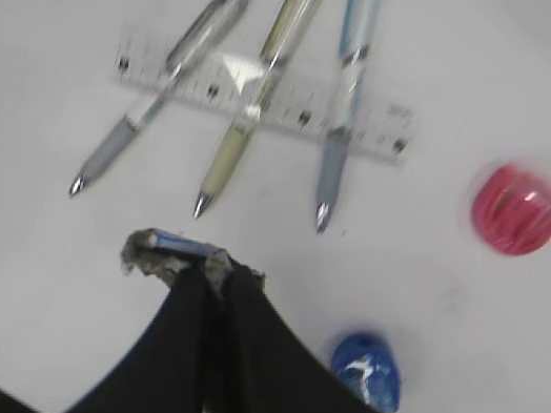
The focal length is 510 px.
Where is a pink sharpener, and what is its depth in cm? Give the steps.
Location: (512, 208)
Endpoints: (511, 164), (511, 254)
Size in the image = 254 - 164 = 90 px
Real size: about 4.5 cm
Depth = focal length * real size / size in the image = 510 * 4.5 / 90 = 25.5 cm
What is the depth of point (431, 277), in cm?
28.6
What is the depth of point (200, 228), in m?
0.299
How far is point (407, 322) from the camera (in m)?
0.292
